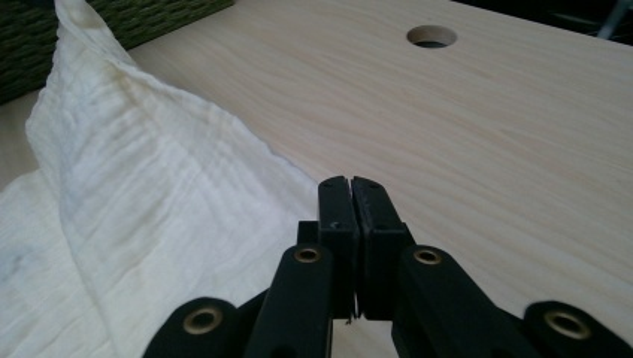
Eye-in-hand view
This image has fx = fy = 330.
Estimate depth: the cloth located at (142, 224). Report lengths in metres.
0.187 m
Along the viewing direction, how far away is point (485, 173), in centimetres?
21.0 cm
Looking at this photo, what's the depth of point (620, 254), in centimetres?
16.8 cm
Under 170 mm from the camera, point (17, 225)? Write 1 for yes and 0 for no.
0
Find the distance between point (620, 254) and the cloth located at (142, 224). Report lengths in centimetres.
26.0 cm
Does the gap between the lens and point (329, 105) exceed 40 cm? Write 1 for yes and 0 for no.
0
